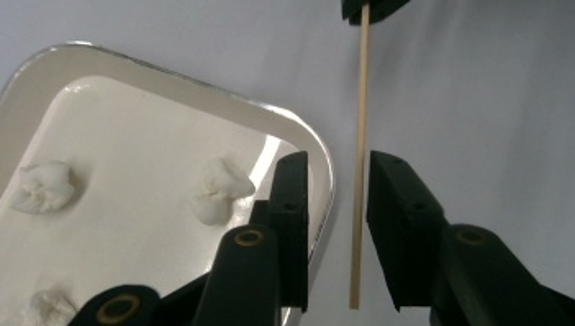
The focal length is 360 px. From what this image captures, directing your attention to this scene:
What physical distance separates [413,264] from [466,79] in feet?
0.392

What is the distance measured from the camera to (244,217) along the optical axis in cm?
15.7

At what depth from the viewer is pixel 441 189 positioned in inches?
6.04

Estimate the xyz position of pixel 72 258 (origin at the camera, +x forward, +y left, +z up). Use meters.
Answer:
(0.160, 0.094, -0.042)

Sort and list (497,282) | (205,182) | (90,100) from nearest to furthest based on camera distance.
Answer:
(497,282) → (205,182) → (90,100)

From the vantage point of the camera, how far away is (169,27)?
0.590 ft

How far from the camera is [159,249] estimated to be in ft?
0.516

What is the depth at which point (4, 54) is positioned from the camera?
0.606 ft

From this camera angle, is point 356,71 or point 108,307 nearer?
point 108,307

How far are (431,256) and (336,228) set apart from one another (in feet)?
0.271

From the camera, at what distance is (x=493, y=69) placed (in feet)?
0.526

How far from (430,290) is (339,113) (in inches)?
4.01

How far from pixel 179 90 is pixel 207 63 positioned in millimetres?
24

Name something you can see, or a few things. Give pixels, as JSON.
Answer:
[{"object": "stick", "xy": [357, 153]}]

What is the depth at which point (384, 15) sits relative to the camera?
12.8cm

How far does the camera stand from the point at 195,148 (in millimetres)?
164

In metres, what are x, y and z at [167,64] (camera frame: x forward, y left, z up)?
(0.176, 0.058, 0.048)

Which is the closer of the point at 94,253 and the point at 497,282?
the point at 497,282
